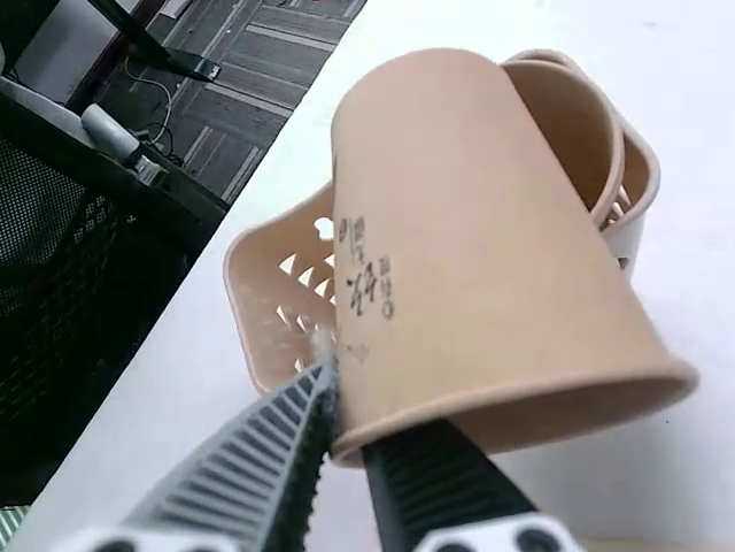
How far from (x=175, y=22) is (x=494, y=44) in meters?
1.587

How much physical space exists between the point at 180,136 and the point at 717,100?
4.738 ft

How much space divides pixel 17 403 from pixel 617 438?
2.000ft

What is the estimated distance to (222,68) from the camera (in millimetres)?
1509

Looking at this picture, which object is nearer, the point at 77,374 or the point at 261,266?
the point at 261,266

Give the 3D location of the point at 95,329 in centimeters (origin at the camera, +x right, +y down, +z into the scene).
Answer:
(-31.4, 7.1, 63.2)

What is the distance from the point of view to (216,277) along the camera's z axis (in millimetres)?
362

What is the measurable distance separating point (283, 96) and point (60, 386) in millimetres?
1006

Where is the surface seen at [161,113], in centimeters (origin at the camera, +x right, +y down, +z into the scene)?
(-57.9, -46.6, 155.4)

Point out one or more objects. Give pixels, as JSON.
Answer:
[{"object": "paper cup", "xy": [482, 254]}]

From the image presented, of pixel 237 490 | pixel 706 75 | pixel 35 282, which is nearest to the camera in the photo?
pixel 237 490

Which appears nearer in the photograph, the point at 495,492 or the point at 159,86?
the point at 495,492

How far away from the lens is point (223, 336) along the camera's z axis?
34.8 centimetres

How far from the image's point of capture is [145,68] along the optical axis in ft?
5.345

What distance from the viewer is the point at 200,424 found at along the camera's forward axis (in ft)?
1.106

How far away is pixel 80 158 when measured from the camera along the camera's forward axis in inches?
21.04

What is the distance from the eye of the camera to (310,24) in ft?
4.698

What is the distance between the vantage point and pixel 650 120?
0.282 m
